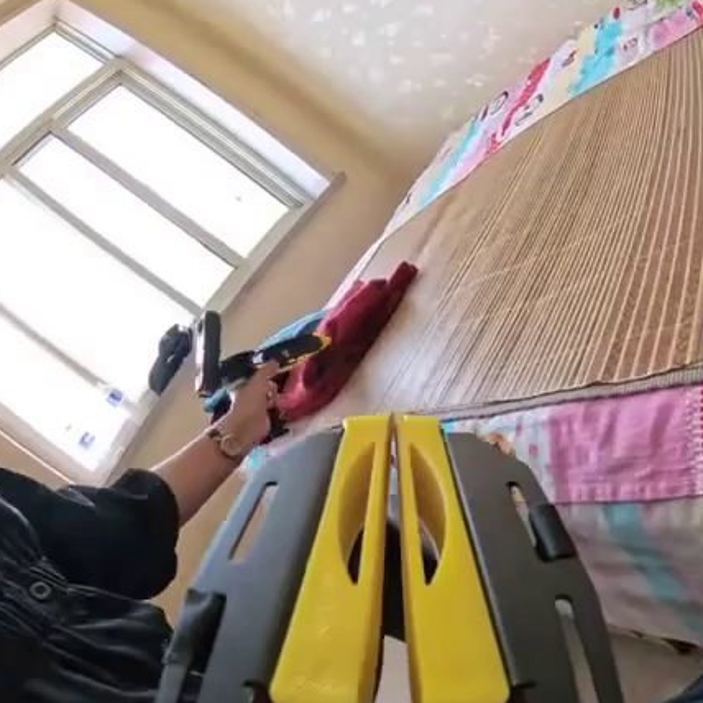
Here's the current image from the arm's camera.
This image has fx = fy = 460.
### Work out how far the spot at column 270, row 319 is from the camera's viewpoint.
Roughly 230 centimetres

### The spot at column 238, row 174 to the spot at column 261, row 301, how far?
Roughly 84 centimetres

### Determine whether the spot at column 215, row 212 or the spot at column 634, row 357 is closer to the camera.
The spot at column 634, row 357

